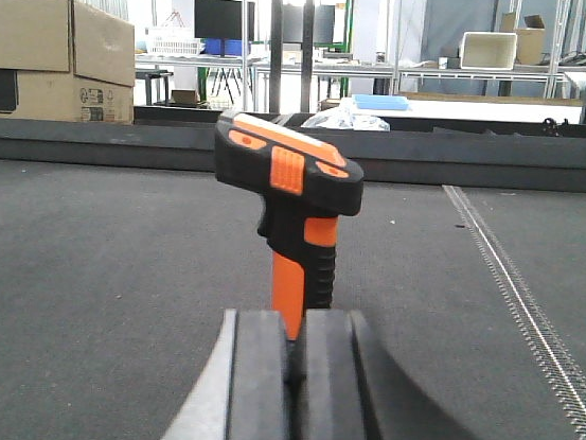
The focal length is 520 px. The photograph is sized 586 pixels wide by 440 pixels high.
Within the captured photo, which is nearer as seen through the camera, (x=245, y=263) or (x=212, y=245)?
(x=245, y=263)

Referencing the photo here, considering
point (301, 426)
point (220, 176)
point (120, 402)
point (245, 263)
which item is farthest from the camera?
point (245, 263)

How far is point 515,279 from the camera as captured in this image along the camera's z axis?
22.05 inches

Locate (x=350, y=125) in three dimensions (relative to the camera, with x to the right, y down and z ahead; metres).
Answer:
(0.183, -0.302, 1.665)

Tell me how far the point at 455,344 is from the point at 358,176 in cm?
19.1

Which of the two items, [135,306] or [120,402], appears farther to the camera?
[135,306]

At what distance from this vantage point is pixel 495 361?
418mm

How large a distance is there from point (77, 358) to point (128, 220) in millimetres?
323

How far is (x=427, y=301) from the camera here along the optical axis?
50.8 centimetres

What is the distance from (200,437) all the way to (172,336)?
0.38 metres

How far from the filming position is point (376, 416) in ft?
0.27

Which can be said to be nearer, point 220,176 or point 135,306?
point 220,176

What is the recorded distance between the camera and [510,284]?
546 mm

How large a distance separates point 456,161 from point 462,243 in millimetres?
278

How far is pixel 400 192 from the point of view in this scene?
2.813 feet

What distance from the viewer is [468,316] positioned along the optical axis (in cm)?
48.4

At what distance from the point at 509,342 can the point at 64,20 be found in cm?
89.4

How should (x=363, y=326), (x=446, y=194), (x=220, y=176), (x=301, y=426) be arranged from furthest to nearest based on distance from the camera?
(x=446, y=194) → (x=220, y=176) → (x=363, y=326) → (x=301, y=426)

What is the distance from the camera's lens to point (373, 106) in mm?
2217

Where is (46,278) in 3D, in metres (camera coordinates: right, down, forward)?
(-0.252, 0.060, 0.539)

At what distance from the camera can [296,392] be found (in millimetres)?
118

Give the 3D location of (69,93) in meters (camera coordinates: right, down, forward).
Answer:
(-0.416, -0.235, 0.973)

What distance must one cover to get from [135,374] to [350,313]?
1.051 ft
